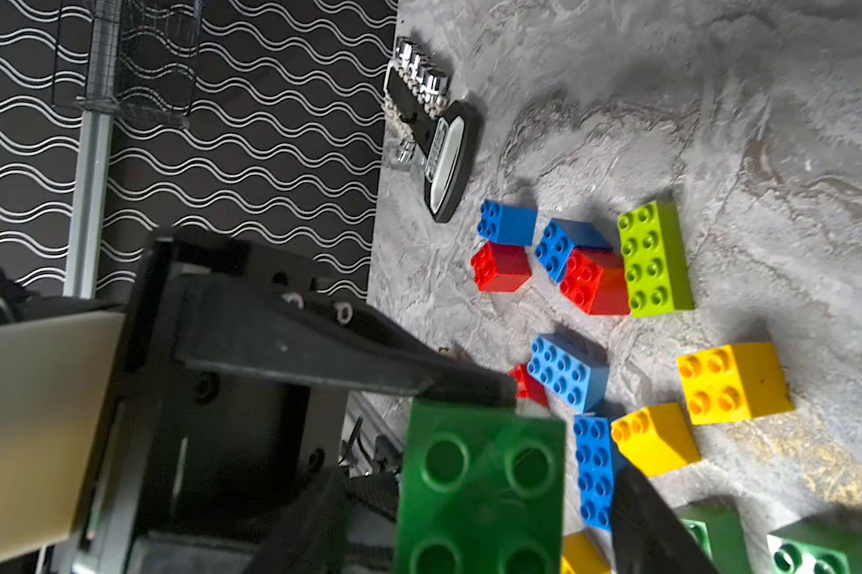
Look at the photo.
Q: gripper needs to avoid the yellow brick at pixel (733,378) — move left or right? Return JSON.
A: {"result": "left"}
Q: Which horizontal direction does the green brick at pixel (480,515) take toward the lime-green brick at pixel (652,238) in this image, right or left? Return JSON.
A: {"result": "right"}
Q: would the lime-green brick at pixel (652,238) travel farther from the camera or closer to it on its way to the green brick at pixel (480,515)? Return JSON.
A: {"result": "closer"}
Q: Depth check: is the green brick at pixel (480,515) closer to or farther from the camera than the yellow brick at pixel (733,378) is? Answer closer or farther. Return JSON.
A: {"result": "closer"}
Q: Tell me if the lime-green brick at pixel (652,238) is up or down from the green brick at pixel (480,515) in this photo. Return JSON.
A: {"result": "up"}
